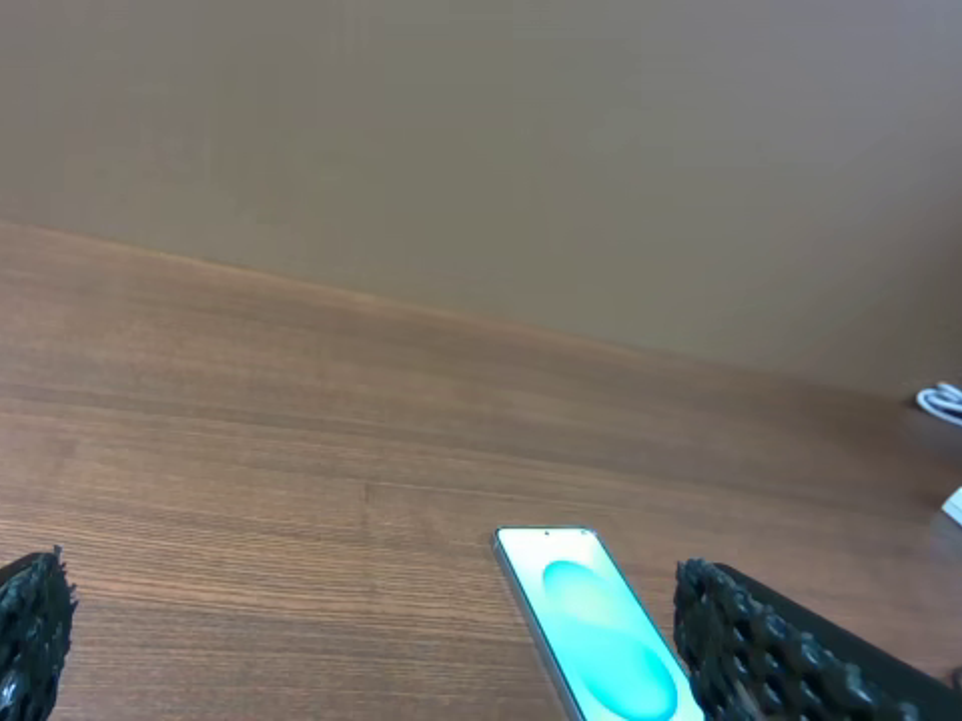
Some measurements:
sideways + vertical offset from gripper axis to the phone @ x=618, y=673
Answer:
Right 0.113 m / down 0.199 m
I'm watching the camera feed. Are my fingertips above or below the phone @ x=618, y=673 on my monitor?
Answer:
Above
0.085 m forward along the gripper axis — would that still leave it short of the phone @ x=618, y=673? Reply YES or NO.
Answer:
YES
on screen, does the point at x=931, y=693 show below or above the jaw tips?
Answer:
Below
